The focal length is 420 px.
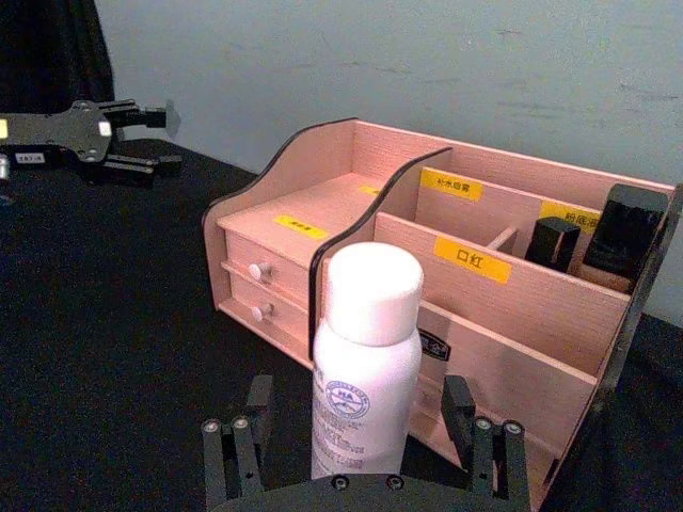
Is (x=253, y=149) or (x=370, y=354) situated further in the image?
(x=253, y=149)

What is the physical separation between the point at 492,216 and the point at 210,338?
0.234 metres

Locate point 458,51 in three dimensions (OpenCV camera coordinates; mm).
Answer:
(118, -203, 414)

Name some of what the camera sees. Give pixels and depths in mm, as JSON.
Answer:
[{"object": "round blue logo", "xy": [347, 400], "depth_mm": 160}]

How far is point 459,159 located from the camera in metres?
0.360

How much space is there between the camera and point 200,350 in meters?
0.318

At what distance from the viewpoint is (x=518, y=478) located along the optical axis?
0.118 m

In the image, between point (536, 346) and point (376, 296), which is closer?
point (376, 296)

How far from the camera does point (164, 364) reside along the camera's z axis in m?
0.305

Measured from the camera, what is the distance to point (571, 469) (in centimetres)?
18.6

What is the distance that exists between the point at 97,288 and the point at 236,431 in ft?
1.032

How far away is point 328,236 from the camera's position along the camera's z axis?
1.022ft

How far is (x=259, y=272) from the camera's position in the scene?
303 millimetres

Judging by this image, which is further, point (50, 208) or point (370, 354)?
point (50, 208)

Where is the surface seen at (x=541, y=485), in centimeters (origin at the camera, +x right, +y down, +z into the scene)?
(10.6, 12.1, 21.8)

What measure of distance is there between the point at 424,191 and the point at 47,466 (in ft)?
0.997

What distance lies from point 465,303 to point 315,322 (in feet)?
0.330

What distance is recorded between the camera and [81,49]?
0.833 m
